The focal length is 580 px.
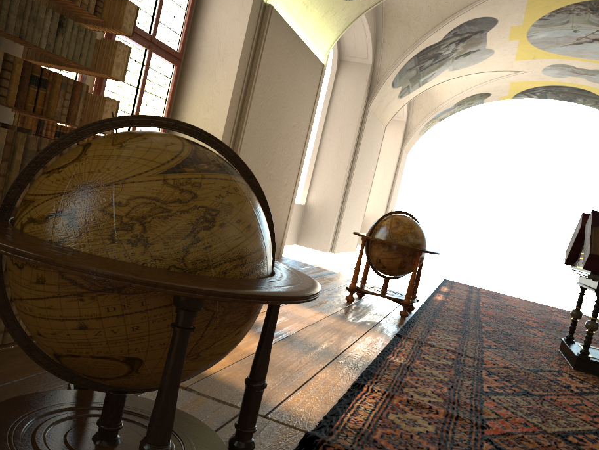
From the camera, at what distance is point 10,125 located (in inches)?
161

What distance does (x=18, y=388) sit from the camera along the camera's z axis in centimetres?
294

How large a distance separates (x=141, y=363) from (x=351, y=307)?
6.24 meters

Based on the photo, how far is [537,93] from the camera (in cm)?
2305

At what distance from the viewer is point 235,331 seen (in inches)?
75.3

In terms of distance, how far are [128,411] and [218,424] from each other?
77 cm

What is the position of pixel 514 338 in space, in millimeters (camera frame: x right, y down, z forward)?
(3083, 1627, 8348)

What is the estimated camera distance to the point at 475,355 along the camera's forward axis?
6460 mm

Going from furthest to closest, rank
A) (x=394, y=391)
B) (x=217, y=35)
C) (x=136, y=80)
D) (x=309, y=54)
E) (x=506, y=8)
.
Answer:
(x=506, y=8) → (x=309, y=54) → (x=217, y=35) → (x=136, y=80) → (x=394, y=391)

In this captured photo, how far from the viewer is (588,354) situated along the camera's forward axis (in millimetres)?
7022

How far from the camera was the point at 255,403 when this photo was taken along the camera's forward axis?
7.72 feet

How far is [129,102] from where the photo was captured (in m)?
7.64

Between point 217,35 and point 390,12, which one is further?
point 390,12

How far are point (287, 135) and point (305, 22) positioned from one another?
1.96 m

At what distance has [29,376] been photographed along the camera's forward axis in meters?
3.13

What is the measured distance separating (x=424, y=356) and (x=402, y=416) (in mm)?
2042

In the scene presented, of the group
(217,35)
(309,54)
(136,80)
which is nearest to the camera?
(136,80)

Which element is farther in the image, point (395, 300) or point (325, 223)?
point (325, 223)

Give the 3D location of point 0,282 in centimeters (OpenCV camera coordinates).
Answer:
(-98, 19, 188)

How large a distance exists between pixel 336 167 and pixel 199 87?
25.9ft

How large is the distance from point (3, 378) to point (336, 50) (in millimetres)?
14013

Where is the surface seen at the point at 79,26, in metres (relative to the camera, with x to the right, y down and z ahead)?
(-1.51, -1.36, 3.99)
